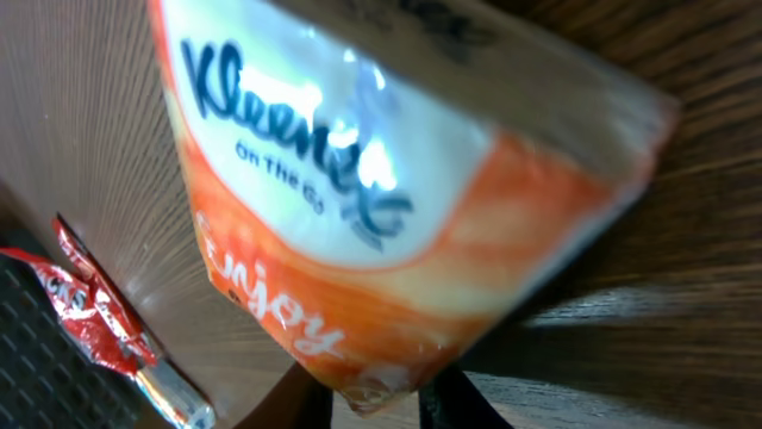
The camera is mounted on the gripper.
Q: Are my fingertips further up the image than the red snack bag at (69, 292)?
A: No.
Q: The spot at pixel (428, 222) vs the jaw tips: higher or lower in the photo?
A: Higher.
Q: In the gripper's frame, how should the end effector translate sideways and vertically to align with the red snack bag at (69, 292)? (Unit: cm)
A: Left: 28.1 cm, then down: 13.8 cm.
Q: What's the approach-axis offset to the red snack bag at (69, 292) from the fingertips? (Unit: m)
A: 0.213 m.
